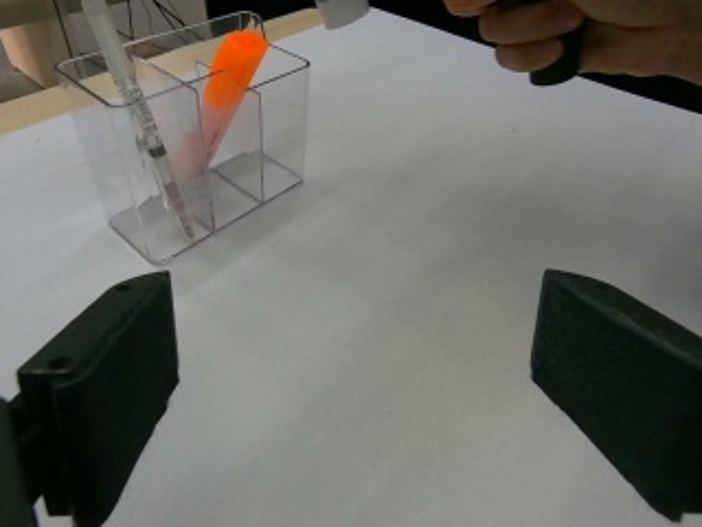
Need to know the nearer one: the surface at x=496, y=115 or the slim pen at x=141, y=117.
The slim pen at x=141, y=117 is nearer.
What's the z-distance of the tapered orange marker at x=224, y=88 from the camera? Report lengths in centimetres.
About 24 centimetres from the camera.
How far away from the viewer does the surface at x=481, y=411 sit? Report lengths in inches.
Roughly 9 inches from the viewpoint.
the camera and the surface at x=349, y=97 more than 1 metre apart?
no
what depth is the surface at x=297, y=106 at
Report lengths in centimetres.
Looks like 29 centimetres.
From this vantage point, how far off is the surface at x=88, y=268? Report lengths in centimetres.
Approximately 27 centimetres.
